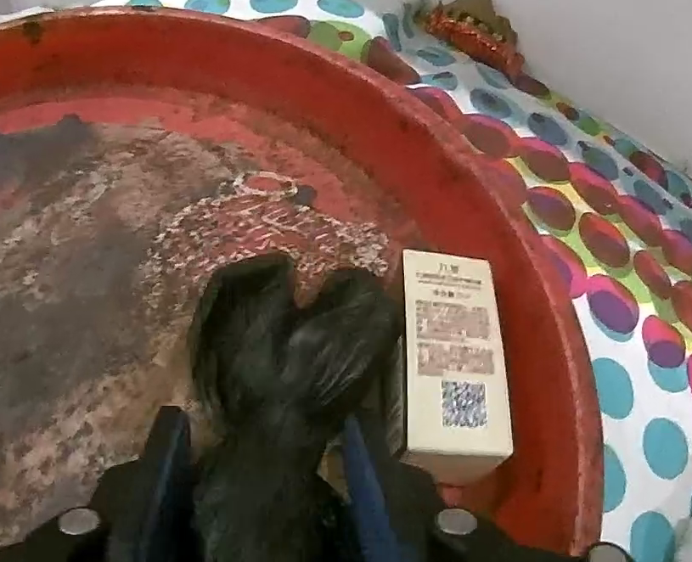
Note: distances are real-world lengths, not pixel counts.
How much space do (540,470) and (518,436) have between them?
0.57 inches

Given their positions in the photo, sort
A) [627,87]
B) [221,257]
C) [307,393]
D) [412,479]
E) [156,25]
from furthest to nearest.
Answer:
[627,87]
[156,25]
[221,257]
[307,393]
[412,479]

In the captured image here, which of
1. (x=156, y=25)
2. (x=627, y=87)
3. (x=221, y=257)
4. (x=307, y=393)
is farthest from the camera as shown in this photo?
(x=627, y=87)

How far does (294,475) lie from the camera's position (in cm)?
10.9

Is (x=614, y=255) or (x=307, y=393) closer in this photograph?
(x=307, y=393)

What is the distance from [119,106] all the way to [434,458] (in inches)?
7.61

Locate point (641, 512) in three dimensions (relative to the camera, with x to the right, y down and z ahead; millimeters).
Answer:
(108, 79, 151)

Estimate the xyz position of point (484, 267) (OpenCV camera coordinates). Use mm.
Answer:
(42, -4, 155)

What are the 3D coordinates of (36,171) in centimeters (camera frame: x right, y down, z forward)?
(-12.3, -4.6, 18.2)

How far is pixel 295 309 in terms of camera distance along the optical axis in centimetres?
13.4

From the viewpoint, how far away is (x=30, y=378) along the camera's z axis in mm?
136

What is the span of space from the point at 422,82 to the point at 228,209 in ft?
0.44

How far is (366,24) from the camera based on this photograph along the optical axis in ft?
0.83

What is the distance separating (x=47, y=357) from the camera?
141 millimetres

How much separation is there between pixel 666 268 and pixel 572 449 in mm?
150

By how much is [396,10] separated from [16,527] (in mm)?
301

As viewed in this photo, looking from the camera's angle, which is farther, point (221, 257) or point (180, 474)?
point (221, 257)

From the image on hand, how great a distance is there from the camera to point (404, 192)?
0.639 ft

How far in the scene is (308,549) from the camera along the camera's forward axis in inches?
3.85

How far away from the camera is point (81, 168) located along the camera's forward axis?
0.612ft

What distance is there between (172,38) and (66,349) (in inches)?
5.57

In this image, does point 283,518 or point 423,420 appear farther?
point 423,420

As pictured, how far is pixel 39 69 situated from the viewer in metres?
0.20
